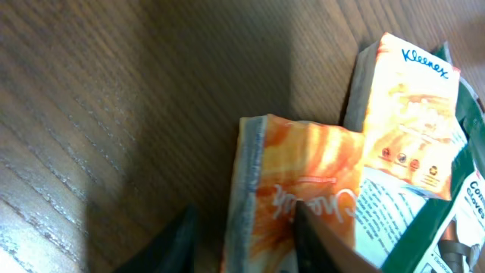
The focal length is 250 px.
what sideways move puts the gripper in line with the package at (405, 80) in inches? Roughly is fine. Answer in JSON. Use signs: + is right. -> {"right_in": 3}
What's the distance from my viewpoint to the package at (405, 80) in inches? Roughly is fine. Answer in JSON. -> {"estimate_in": 5}
